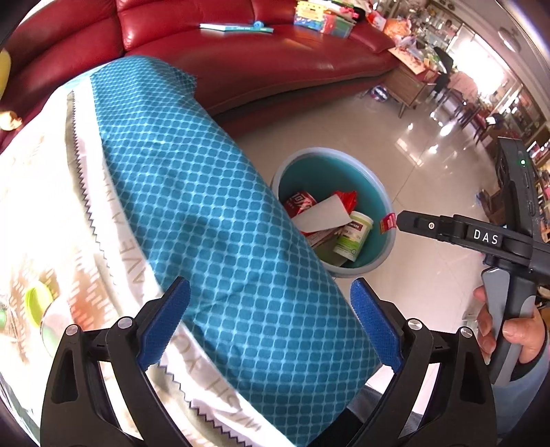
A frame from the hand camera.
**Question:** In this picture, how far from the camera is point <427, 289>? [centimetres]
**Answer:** 77.5 cm

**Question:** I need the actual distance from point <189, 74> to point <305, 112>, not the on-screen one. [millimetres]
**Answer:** 829 mm

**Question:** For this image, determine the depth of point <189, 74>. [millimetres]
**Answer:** 404 mm

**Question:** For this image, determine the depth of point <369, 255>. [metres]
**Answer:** 0.347 m

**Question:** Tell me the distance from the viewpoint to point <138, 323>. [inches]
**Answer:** 2.6 in

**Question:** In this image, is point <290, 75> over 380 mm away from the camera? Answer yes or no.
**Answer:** yes

